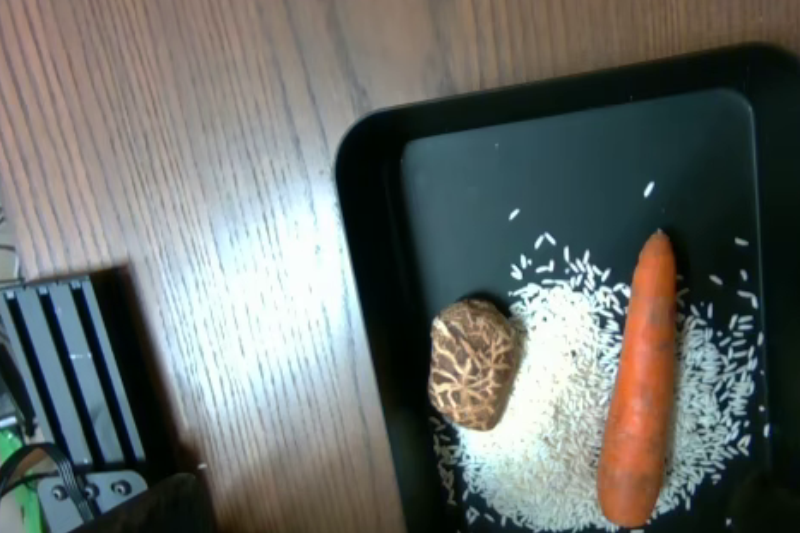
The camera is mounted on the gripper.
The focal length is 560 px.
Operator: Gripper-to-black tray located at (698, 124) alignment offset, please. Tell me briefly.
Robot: 0.097 metres to the right and 0.037 metres up, roughly.
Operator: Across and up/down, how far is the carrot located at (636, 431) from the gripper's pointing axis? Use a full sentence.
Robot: Move the gripper 0.074 metres to the right and 0.088 metres down.
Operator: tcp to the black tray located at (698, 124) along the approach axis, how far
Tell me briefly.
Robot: The black tray located at (698, 124) is 0.177 metres ahead.
